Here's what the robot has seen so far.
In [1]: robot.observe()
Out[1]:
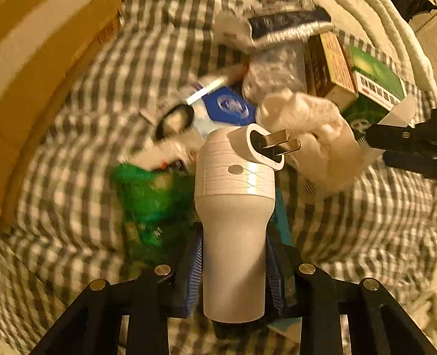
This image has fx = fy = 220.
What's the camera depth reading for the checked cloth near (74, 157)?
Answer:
15.5 centimetres
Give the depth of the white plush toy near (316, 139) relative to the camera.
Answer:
14.6 centimetres
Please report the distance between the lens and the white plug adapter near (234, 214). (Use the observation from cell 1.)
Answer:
9.4 centimetres
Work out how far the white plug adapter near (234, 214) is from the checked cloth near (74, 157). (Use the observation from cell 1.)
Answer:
14.5 centimetres
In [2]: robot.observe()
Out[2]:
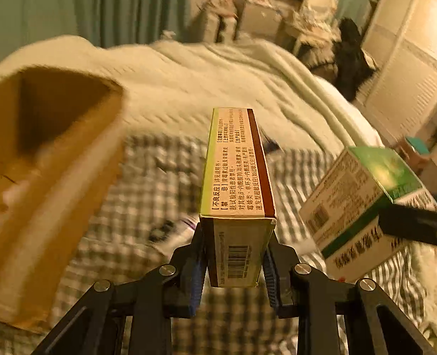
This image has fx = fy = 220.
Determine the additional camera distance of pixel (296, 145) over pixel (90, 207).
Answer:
18.0 centimetres
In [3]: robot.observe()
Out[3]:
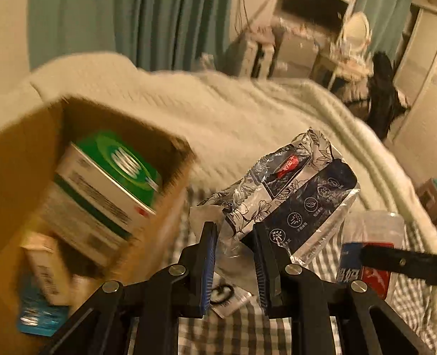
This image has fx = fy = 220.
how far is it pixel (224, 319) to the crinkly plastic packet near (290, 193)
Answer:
18.6 centimetres
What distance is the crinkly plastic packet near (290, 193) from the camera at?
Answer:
12.4 centimetres
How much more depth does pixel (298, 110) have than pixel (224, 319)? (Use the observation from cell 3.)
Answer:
39.7 centimetres
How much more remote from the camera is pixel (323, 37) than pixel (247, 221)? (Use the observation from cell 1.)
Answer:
7.1 centimetres
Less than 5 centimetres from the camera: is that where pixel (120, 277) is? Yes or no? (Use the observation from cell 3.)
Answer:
no
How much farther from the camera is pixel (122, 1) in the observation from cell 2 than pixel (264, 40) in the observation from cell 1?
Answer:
129.8 centimetres
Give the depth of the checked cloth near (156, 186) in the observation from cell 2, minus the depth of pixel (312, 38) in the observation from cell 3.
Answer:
-130.2 centimetres
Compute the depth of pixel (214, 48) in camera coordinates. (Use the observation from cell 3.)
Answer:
193.9 centimetres
